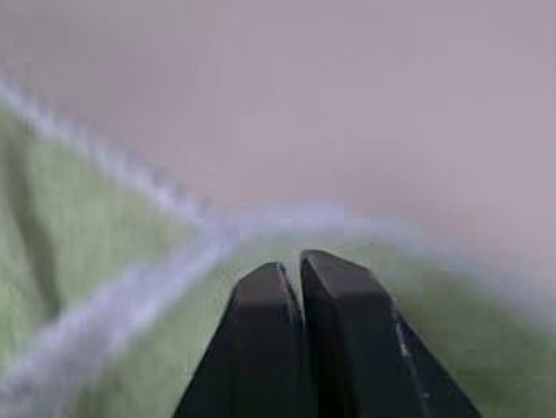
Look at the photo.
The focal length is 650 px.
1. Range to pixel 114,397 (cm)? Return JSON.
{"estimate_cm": 11.9}
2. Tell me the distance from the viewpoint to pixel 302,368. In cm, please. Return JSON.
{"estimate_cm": 7.0}
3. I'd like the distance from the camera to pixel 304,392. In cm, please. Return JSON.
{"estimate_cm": 6.6}
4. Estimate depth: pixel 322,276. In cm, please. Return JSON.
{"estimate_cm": 8.3}
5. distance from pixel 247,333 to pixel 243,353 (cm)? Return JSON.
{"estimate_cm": 0.3}
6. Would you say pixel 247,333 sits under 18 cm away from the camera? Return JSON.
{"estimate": true}
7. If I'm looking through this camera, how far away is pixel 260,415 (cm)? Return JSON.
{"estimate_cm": 6.2}
